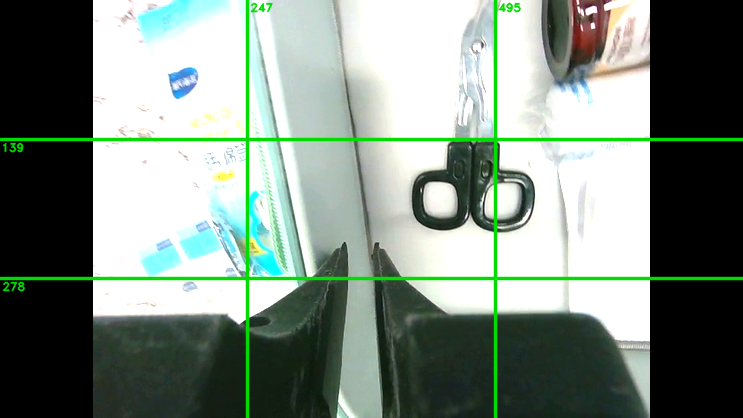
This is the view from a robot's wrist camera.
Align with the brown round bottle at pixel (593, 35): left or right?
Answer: right
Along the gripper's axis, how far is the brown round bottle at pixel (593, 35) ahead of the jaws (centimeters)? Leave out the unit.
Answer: 4.0
